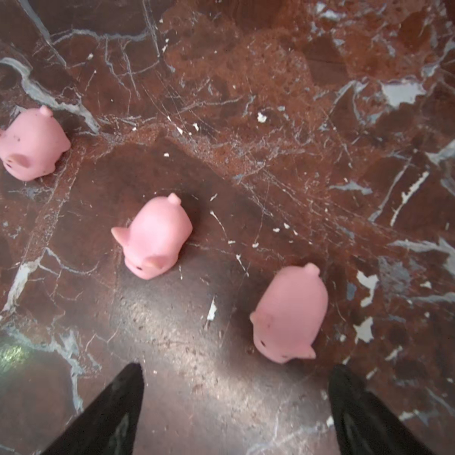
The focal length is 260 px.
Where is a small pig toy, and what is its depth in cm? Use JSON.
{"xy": [152, 240], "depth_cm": 13.8}
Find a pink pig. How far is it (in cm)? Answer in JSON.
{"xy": [286, 318], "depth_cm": 12.0}
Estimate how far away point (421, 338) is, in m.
0.130
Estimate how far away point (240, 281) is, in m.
0.151
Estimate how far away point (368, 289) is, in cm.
13.7
